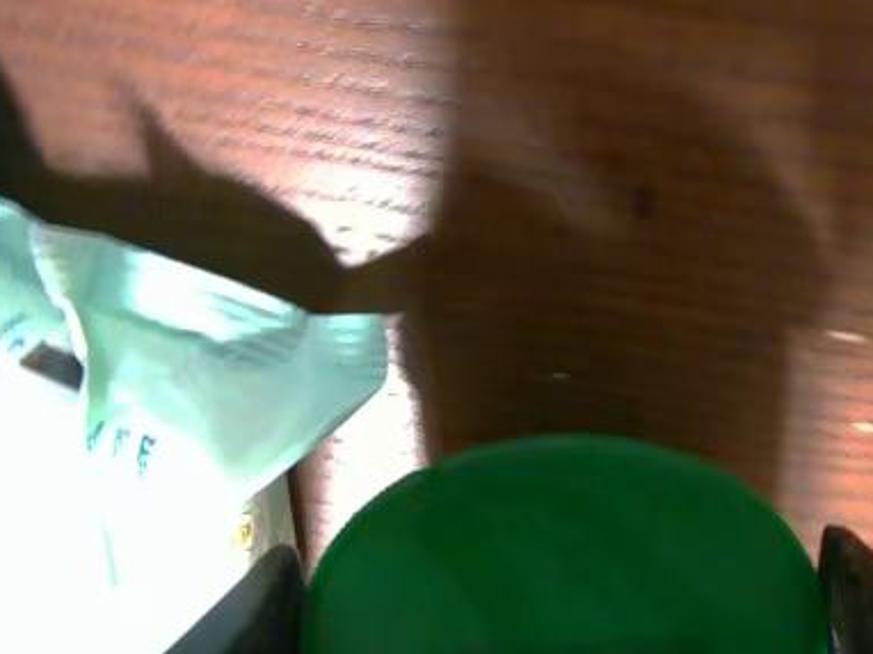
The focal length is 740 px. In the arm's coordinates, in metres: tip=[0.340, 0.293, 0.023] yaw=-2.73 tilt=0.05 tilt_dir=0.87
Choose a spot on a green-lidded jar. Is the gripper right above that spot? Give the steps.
Green-lidded jar: pixel (565, 604)
Where the gripper would land: (556, 452)
Gap right in the image ≈ 0.003 m
Gap up in the image ≈ 0.012 m (as if seen from straight overhead; perspective puts the point's pixel below the landing spot)
Image right, in the arm's axes = (cos(yaw), sin(yaw)) = (cos(-2.73), sin(-2.73)) = (-0.916, -0.400)
Image up, in the arm's axes = (-sin(yaw), cos(yaw)) = (0.400, -0.916)
Move = gap right * image right + gap up * image up = 0.003 * (-0.916, -0.400) + 0.012 * (0.400, -0.916) = (0.002, -0.012) m
Target = tip + move = (0.340, 0.293) + (0.002, -0.012) = (0.342, 0.281) m
Length of the move = sqrt(0.002^2 + (-0.012)^2) = 0.012 m
Lined up (within 0.02 m)? 0.012 < 0.02, so yes
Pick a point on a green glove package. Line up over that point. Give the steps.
Green glove package: pixel (78, 392)
Where the gripper would land: (556, 452)
Gap right in the image ≈ -0.059 m
Gap up in the image ≈ 0.026 m
Image right, in the arm's axes = (cos(yaw), sin(yaw)) = (cos(-2.73), sin(-2.73)) = (-0.916, -0.400)
Image up, in the arm's axes = (-sin(yaw), cos(yaw)) = (0.400, -0.916)
Move = gap right * image right + gap up * image up = -0.059 * (-0.916, -0.400) + 0.026 * (0.400, -0.916) = (0.064, 0.000) m
Target = tip + move = (0.340, 0.293) + (0.064, 0.000) = (0.404, 0.293) m
Length of the move = sqrt(0.064^2 + 0.000^2) = 0.064 m
Lined up before the move (within 0.02 m)? 0.064 >= 0.02, so no
